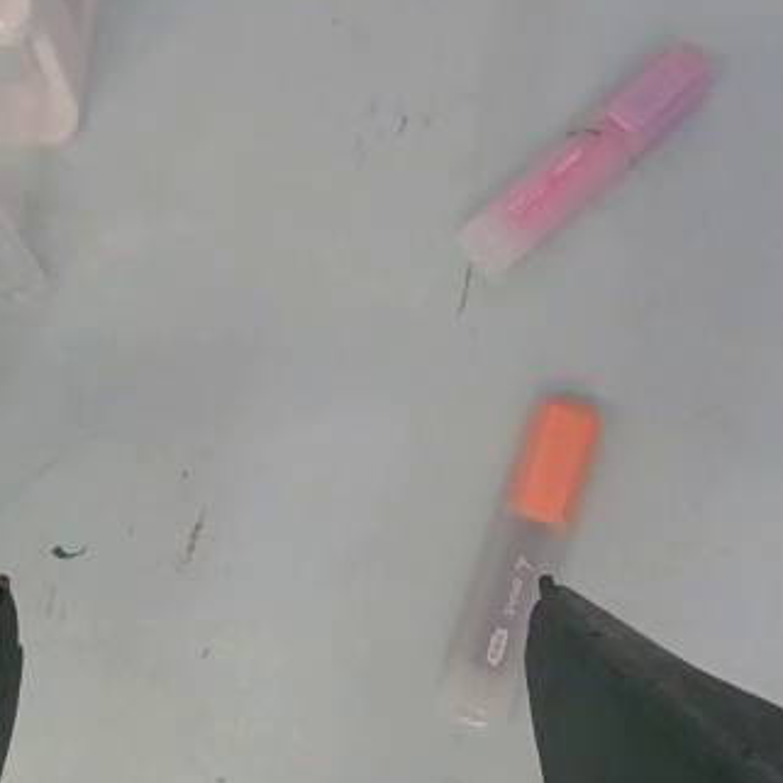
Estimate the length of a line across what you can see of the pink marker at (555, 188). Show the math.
Actual span ≈ 11.9 cm
Endpoints: (472, 263), (701, 58)
Apparent span = √((701 - 472)² + (263 - 58)²) = 307 px
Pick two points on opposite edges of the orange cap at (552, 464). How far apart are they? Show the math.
Actual span ≈ 4.6 cm
Endpoints: (534, 520), (574, 400)
Apparent span = √((574 - 534)² + (520 - 400)²) = 126 px
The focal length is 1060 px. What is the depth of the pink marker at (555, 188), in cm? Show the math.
Depth = focal length × actual span / apparent span = 1060 × 11.9 / 307 = 41.1 cm
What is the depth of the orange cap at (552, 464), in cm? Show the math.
Depth = focal length × actual span / apparent span = 1060 × 4.6 / 126 = 38.7 cm
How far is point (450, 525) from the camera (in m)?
0.377
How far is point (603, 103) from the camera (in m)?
0.410
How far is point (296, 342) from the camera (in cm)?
39.6
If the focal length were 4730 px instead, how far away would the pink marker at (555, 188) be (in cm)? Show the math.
Depth = focal length × actual span / apparent span = 4730 × 11.9 / 307 = 183.3 cm
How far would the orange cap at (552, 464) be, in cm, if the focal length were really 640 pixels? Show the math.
Depth = focal length × actual span / apparent span = 640 × 4.6 / 126 = 23.4 cm
